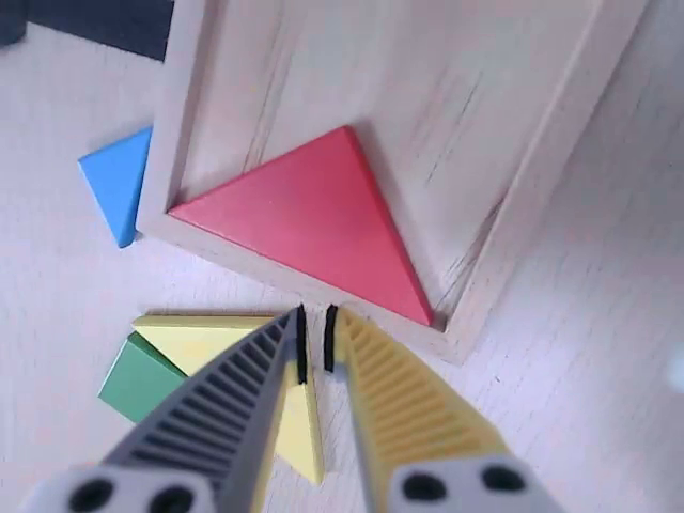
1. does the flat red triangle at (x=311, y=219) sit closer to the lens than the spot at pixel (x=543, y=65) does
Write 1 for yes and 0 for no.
0
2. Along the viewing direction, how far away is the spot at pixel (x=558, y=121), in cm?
13.8 centimeters
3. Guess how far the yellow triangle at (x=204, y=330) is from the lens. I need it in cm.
17.9 centimeters
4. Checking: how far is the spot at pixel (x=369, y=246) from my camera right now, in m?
0.158 meters
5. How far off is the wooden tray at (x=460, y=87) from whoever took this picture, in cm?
14.1 centimeters
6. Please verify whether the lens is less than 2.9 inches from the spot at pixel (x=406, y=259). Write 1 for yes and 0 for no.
0
